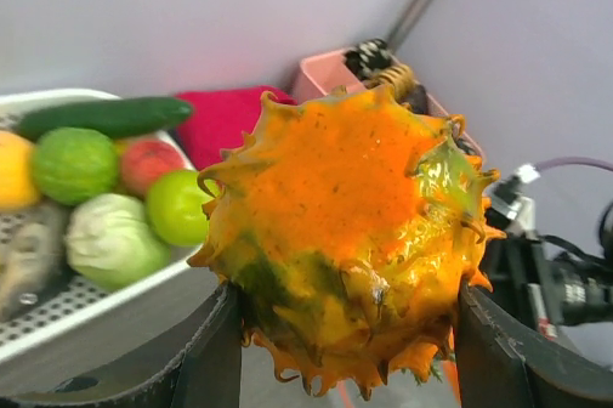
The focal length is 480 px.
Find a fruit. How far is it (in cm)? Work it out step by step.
Pixel: (5, 182)
Edge pixels: (9, 131), (9, 210)
Span in pixels = 210 − 131 = 79 px
True span ≈ 7.4 cm
Depth = focal length × true span / span in pixels = 480 × 7.4 / 79 = 45.0 cm
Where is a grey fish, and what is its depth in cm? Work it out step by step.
Pixel: (38, 272)
Edge pixels: (24, 314), (57, 206)
Span in pixels = √((57 − 24)² + (314 − 206)²) = 113 px
True span ≈ 11.0 cm
Depth = focal length × true span / span in pixels = 480 × 11.0 / 113 = 46.7 cm
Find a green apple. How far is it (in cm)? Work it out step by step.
Pixel: (175, 199)
Edge pixels: (178, 170), (178, 245)
Span in pixels = 245 − 170 = 75 px
True span ≈ 7.2 cm
Depth = focal length × true span / span in pixels = 480 × 7.2 / 75 = 46.1 cm
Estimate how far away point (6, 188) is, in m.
0.435
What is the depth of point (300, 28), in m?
0.700
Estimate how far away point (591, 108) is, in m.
0.737
